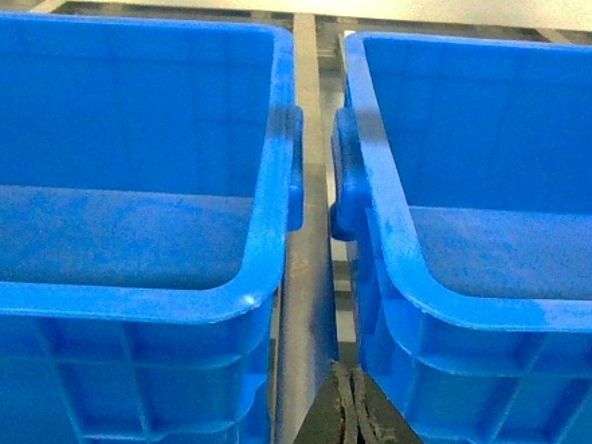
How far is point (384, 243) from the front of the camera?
20.8cm

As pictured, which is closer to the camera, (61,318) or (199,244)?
(61,318)

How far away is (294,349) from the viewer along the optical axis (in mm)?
360

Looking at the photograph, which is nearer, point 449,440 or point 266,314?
point 266,314

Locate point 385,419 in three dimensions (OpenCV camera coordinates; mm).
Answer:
(14, 31, 82)

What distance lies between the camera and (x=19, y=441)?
22.6cm

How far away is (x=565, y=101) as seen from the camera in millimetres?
464

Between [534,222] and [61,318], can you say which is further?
[534,222]

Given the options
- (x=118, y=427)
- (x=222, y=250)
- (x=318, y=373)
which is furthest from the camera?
(x=222, y=250)

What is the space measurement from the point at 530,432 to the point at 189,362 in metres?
0.144

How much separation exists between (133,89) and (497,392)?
1.213ft

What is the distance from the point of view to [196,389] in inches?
8.04

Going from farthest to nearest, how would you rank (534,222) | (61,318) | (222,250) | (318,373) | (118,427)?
(534,222) → (222,250) → (318,373) → (118,427) → (61,318)

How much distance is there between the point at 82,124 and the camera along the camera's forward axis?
1.553 ft

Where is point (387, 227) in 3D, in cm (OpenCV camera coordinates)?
(3.6, 0.2, 21.7)

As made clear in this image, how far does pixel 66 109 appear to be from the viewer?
0.465 metres

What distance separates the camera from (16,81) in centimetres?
45.0

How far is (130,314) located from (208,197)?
344 millimetres

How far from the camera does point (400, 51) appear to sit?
0.439 m

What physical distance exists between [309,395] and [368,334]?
82mm

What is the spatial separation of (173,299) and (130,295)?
14 millimetres

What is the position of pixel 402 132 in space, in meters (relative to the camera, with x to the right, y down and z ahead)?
(0.092, -0.077, 0.478)

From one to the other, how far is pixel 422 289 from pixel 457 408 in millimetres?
61
